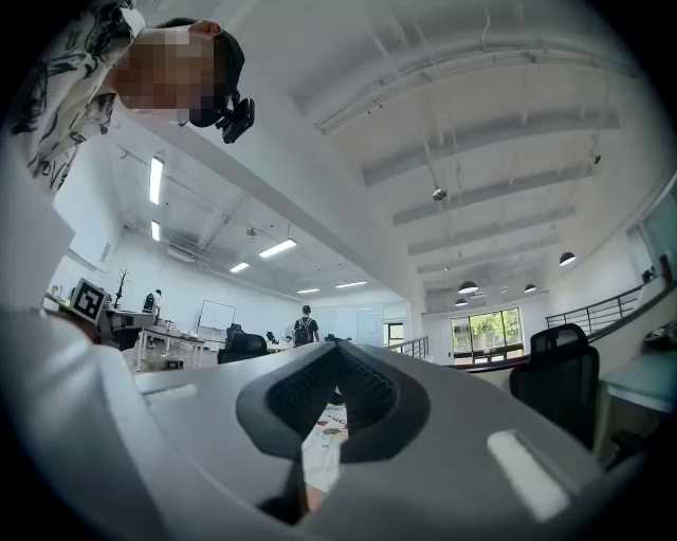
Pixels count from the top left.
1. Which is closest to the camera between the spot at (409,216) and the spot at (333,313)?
The spot at (409,216)
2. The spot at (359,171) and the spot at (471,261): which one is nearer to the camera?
The spot at (359,171)
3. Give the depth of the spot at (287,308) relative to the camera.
Approx. 7.07 m
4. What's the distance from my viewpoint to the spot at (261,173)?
Approx. 0.97 m
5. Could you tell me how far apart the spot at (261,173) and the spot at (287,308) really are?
Approx. 6.89 m
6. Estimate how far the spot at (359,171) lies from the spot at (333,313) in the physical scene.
Approx. 5.44 m
